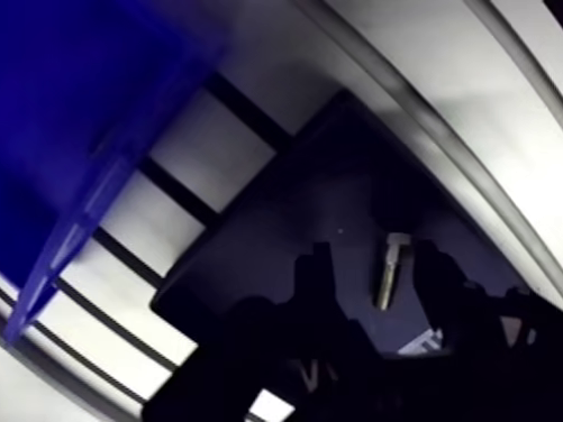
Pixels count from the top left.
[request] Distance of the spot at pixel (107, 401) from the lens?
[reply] 27.1 cm or so.
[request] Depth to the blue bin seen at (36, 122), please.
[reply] 18.3 cm.
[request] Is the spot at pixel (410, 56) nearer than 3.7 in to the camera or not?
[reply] No.
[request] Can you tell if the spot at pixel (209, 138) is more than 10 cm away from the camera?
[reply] Yes.
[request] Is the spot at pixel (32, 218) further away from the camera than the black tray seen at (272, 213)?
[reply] Yes.
